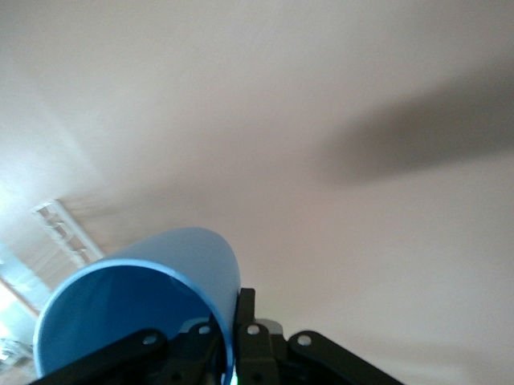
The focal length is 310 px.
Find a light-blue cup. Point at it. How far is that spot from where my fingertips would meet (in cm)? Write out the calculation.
Where the fingertips would meet: at (238, 306), depth ≈ 16.4 cm
Light-blue cup: at (169, 294), depth ≈ 19.6 cm
Forward = object depth - fingertip depth = 19.6 - 16.4 = 3.2 cm
Right of the fingertips ≈ -4.6 cm
Down from the fingertips ≈ 0.4 cm
Total distance = √(forward² + right² + down²) = √(3.2² + (-4.6)² + 0.4²) = 5.6 cm
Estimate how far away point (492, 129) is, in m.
0.284
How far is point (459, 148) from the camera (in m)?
0.305
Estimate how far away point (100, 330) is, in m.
0.158
